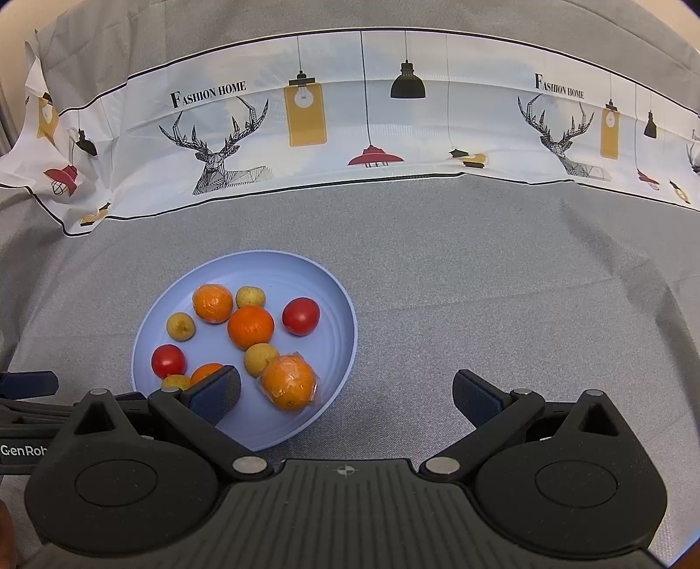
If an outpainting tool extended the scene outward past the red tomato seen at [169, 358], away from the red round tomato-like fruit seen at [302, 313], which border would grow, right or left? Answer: left
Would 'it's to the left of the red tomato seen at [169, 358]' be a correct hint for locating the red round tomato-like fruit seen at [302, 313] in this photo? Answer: no
